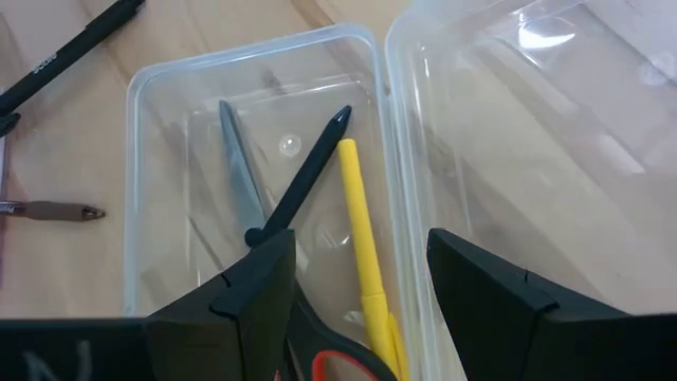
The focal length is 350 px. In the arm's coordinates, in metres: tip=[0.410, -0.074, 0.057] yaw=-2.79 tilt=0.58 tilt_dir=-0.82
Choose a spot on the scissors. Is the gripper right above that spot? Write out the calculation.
Scissors: pixel (315, 343)
Spot straight below the gripper: (391, 250)
Error right in the image ~ -0.033 m
Error up in the image ~ -0.041 m
Image right, in the arm's axes = (cos(yaw), sin(yaw)) = (cos(-2.79), sin(-2.79)) = (-0.939, -0.344)
Image up, in the arm's axes = (-sin(yaw), cos(yaw)) = (0.344, -0.939)
Move = error right * image right + error up * image up = -0.033 * (-0.939, -0.344) + (-0.041) * (0.344, -0.939) = (0.017, 0.050) m
Goal = tip + move = (0.410, -0.074) + (0.017, 0.050) = (0.427, -0.024) m
Length of the move = sqrt(0.017**2 + 0.050**2) = 0.053 m
Lined up (within 0.02 m)? 0.053 >= 0.02, so no
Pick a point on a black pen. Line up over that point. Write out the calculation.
Black pen: pixel (36, 79)
Spot straight below the gripper: (391, 250)
Error right in the image ~ -0.217 m
Error up in the image ~ 0.105 m
Image right, in the arm's axes = (cos(yaw), sin(yaw)) = (cos(-2.79), sin(-2.79)) = (-0.939, -0.344)
Image up, in the arm's axes = (-sin(yaw), cos(yaw)) = (0.344, -0.939)
Move = error right * image right + error up * image up = -0.217 * (-0.939, -0.344) + 0.105 * (0.344, -0.939) = (0.240, -0.024) m
Goal = tip + move = (0.410, -0.074) + (0.240, -0.024) = (0.650, -0.098) m
Length of the move = sqrt(0.240**2 + (-0.024)**2) = 0.241 m
Lined up already (within 0.02 m)? 0.241 >= 0.02, so no
